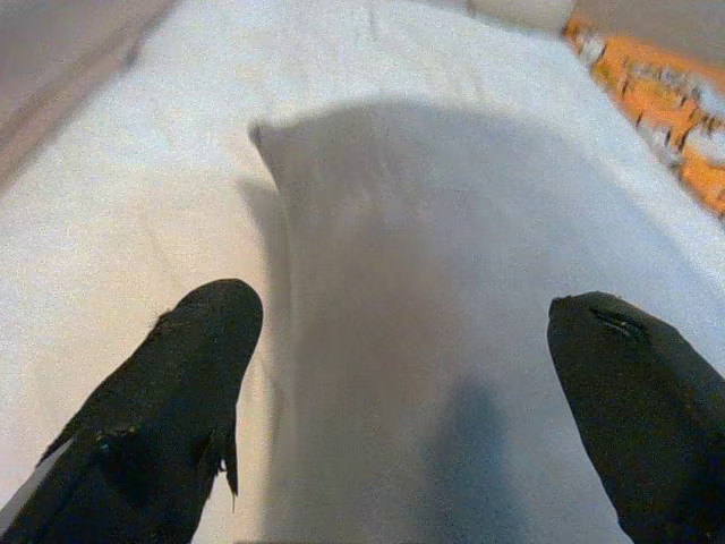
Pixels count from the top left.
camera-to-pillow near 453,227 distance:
20.2cm
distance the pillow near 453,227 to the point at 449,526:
11.8cm
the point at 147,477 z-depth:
6.3cm
